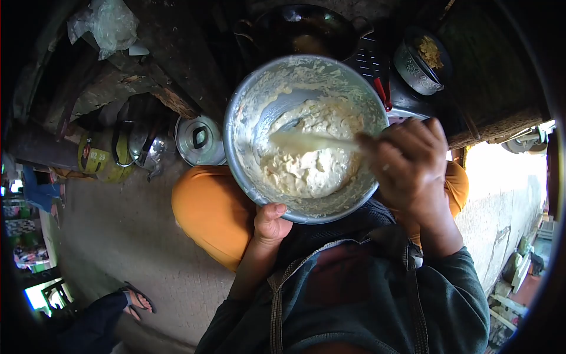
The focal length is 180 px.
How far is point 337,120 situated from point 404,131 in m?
0.175

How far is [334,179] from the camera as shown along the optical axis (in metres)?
0.283

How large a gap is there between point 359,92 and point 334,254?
0.263 meters

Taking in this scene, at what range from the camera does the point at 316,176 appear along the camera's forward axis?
0.279 m

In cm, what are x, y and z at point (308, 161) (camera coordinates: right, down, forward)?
(4.1, -2.1, 27.7)

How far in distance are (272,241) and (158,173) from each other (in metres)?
0.551

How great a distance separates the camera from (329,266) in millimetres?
245

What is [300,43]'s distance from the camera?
1.394ft

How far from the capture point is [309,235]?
287 millimetres

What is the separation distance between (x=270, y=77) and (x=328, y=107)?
11.8cm

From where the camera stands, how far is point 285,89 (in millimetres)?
280

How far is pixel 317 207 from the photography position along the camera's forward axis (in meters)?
0.256

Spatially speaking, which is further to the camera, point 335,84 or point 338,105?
point 338,105

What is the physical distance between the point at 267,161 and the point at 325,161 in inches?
3.62

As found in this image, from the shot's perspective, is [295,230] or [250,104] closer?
[250,104]

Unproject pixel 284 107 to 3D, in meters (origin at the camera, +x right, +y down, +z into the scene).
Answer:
(0.005, -0.115, 0.296)

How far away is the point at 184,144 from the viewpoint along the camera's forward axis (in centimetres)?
58.7

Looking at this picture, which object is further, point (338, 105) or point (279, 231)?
point (338, 105)

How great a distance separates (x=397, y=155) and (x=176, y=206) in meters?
0.285

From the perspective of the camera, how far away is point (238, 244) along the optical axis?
27.2 centimetres

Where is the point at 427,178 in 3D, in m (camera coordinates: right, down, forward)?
(0.111, 0.002, 0.106)
